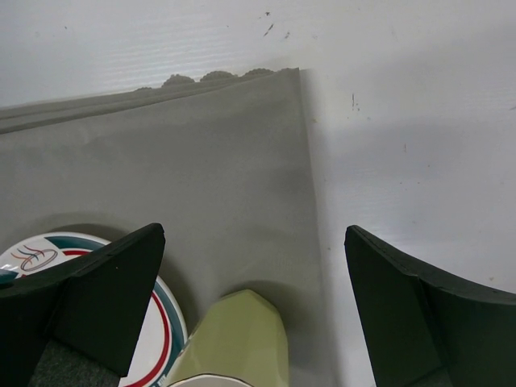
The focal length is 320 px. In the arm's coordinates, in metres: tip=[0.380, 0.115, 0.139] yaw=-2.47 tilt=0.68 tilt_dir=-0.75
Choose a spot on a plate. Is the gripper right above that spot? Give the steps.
Plate: pixel (38, 253)
Where the gripper would land: (275, 187)
Gap right in the picture ≈ -0.212 m
Gap up in the picture ≈ -0.063 m
Picture right, in the arm's axes = (cos(yaw), sin(yaw)) = (cos(-2.47), sin(-2.47)) = (-0.783, -0.622)
Picture up, in the arm's axes = (-sin(yaw), cos(yaw)) = (0.622, -0.783)
Move = gap right × picture right + gap up × picture up = -0.212 × (-0.783, -0.622) + (-0.063) × (0.622, -0.783) = (0.127, 0.181) m
Goal = tip + move = (0.380, 0.115) + (0.127, 0.181) = (0.507, 0.296) m
Length of the move = √(0.127² + 0.181²) = 0.221 m
Lined up (within 0.02 m)? 0.221 ≥ 0.02, so no
